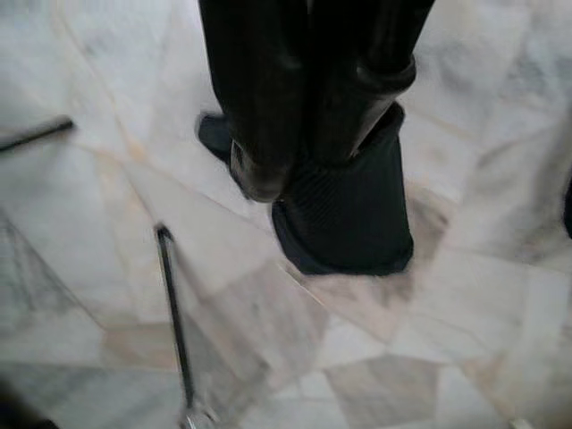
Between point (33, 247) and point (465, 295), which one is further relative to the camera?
point (465, 295)

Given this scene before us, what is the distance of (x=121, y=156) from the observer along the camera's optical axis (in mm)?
639

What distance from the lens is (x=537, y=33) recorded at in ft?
2.05

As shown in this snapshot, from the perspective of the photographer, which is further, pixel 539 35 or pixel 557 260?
pixel 557 260

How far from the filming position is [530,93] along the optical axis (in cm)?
65.6

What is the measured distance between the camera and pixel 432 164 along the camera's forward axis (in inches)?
26.97

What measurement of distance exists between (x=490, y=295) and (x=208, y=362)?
0.66 metres

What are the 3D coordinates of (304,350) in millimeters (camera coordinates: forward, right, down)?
(828, 40, 300)

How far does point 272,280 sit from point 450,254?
1.265 ft

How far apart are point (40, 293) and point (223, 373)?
0.42 metres

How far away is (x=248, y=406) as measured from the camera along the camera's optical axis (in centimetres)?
87.4

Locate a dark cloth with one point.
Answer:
(353, 215)

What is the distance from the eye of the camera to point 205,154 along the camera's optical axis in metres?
0.65

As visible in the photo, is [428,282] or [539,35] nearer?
[539,35]

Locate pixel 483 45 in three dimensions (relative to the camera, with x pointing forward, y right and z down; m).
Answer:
(0.622, 0.339, -0.303)

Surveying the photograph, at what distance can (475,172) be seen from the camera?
70.3 centimetres

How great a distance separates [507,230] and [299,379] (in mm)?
575

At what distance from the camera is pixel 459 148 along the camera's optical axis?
2.227 ft
